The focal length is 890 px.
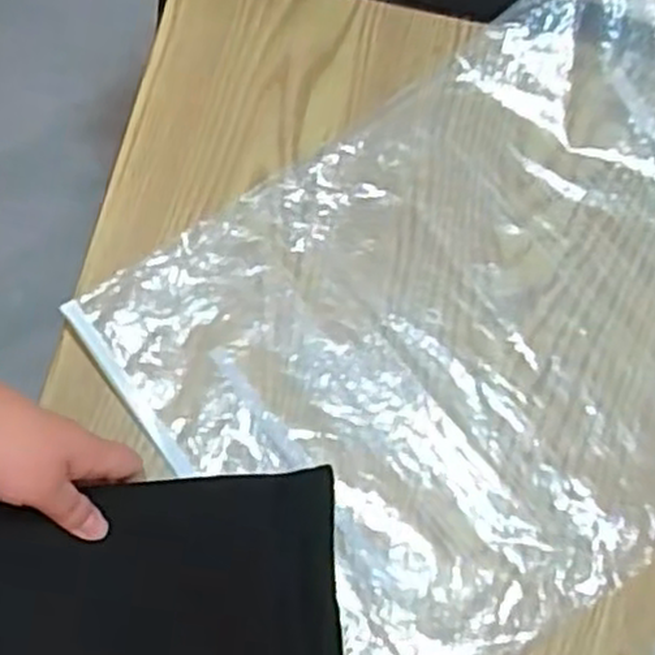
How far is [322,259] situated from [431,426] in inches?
5.04

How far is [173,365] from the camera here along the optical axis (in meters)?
0.54

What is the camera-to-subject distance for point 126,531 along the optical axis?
1.562ft

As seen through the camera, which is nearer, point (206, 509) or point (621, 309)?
point (206, 509)

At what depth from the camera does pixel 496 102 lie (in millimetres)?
624

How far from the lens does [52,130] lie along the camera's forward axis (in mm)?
1494

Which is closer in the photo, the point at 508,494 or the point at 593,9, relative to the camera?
the point at 508,494

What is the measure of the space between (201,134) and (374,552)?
0.30 m

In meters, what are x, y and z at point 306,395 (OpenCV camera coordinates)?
(-0.014, 0.043, 0.548)

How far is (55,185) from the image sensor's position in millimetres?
1389

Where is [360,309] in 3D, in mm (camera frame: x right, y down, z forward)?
(19, -9, 573)

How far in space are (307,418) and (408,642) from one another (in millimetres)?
145

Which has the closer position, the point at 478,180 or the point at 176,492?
the point at 176,492

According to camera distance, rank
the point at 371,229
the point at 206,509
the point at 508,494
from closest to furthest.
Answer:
the point at 206,509 < the point at 508,494 < the point at 371,229

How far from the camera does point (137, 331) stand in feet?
1.79

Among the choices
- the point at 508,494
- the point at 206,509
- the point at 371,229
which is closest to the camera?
the point at 206,509

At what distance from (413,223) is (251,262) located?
10.8 centimetres

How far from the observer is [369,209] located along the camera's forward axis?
59.5 centimetres

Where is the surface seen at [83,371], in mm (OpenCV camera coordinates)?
(-153, 29, 546)

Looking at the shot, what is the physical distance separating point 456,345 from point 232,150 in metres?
0.19

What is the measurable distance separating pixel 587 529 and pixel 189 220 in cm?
31.1

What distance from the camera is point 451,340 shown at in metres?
0.57

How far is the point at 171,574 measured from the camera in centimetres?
47.2
